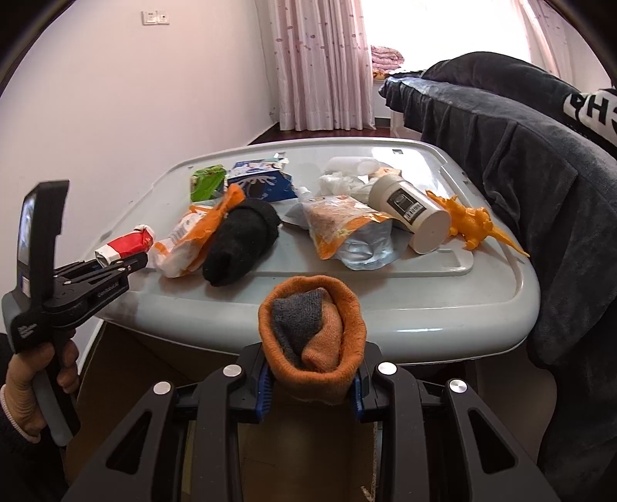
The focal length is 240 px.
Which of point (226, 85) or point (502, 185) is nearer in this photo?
point (502, 185)

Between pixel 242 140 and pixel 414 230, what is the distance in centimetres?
155.4

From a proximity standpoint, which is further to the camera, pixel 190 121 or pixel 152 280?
pixel 190 121

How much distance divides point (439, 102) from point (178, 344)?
0.640 m

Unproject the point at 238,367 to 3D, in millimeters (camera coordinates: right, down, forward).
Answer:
(-26, 36, 77)

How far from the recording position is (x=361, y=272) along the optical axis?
199 millimetres

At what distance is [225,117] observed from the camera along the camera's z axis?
112.8 centimetres

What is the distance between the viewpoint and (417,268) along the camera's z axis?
0.193 meters

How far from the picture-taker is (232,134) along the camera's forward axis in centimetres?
124.4

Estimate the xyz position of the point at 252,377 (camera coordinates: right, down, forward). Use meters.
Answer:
(-0.021, 0.039, 0.076)

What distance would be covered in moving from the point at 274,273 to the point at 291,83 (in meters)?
2.036

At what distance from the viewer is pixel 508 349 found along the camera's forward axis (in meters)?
0.140

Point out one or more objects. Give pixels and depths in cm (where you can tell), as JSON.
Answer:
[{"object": "dark blanket", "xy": [540, 162]}, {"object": "cardboard box", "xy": [309, 444], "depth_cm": 36.3}, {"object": "rolled orange-and-grey sock", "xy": [312, 336], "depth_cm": 9.1}]

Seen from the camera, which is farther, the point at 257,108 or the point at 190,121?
the point at 257,108

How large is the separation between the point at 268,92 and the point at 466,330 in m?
2.190

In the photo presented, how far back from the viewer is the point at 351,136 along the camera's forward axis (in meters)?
1.678

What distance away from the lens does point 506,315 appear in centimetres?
14.1

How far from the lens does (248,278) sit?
8.22 inches
